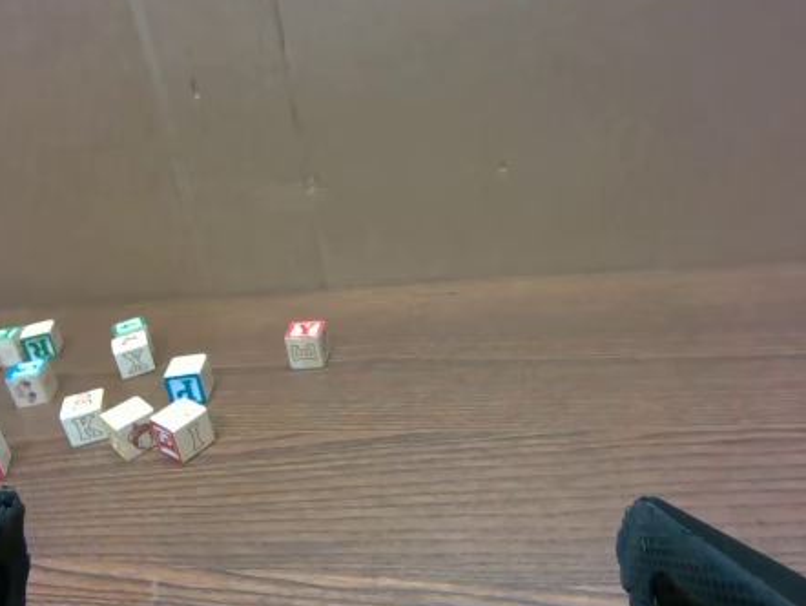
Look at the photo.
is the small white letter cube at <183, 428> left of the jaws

yes

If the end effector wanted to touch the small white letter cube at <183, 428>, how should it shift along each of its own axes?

10.9 centimetres left, then 17.5 centimetres down, then 26.6 centimetres forward

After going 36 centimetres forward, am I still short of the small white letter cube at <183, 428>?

no

